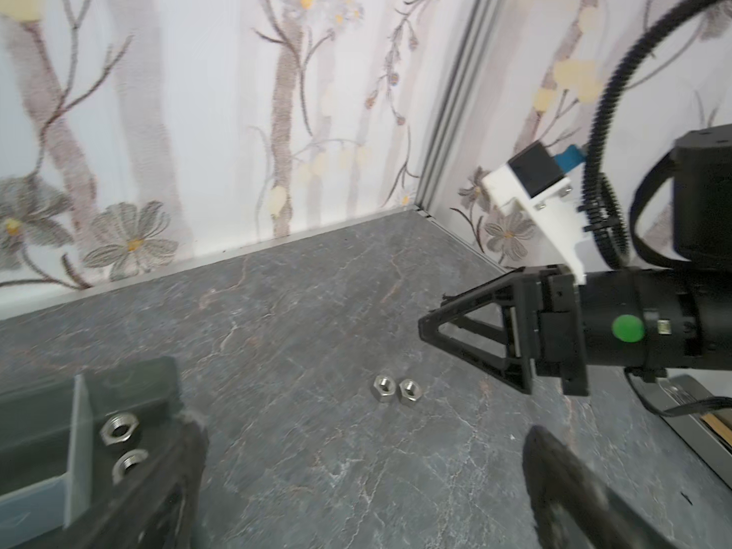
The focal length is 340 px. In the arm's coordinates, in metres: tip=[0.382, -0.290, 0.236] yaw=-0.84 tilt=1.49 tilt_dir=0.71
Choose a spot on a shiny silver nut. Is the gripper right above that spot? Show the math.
Shiny silver nut: pixel (384, 386)
Where the gripper would land: below the picture
Offset right in the picture ≈ 0.075 m
Offset up in the picture ≈ 0.183 m
Picture right, in the arm's axes = (cos(yaw), sin(yaw)) = (cos(-0.84), sin(-0.84)) = (0.667, -0.745)
Picture up, in the arm's axes = (-sin(yaw), cos(yaw)) = (0.745, 0.667)
Move = offset right × picture right + offset up × picture up = 0.075 × (0.667, -0.745) + 0.183 × (0.745, 0.667) = (0.186, 0.066) m
Target = tip + move = (0.382, -0.290) + (0.186, 0.066) = (0.568, -0.224) m
Distance to move = √(0.186² + 0.066²) = 0.197 m
Lined up (within 0.02 m)? 0.197 ≥ 0.02, so no
